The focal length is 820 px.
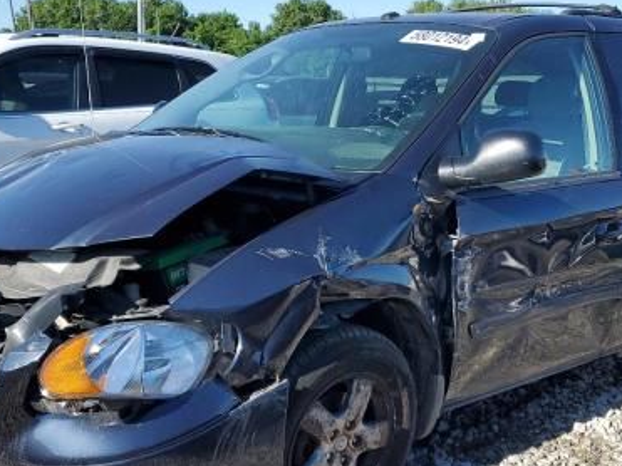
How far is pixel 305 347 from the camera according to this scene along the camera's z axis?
2.51 m

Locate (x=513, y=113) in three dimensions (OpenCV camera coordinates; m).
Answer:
(0.81, -0.48, 3.25)

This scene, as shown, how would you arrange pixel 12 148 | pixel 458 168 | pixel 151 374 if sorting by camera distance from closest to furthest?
pixel 151 374 → pixel 458 168 → pixel 12 148

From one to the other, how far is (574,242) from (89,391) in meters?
2.05

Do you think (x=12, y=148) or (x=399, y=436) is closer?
(x=399, y=436)

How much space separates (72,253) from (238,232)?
511 millimetres

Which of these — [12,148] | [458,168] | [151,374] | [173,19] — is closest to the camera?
[151,374]

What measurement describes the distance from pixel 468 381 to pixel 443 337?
0.28 meters

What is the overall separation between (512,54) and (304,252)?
4.38 feet

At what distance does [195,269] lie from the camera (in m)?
2.48

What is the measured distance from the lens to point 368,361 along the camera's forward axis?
2640 mm

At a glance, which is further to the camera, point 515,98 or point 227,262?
point 515,98

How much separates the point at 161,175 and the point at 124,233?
1.05 feet

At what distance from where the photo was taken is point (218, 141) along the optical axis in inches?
120

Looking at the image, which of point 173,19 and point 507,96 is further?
point 173,19

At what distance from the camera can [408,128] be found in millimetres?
2990

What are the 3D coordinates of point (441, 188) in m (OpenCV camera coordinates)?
(0.46, -0.16, 2.85)

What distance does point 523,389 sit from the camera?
4219 millimetres

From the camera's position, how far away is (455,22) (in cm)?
345

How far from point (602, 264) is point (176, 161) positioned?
1.89 m

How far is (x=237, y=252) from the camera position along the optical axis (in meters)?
2.41

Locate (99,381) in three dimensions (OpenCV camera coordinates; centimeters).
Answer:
(-56, 39, 217)

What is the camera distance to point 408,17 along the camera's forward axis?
3701 mm
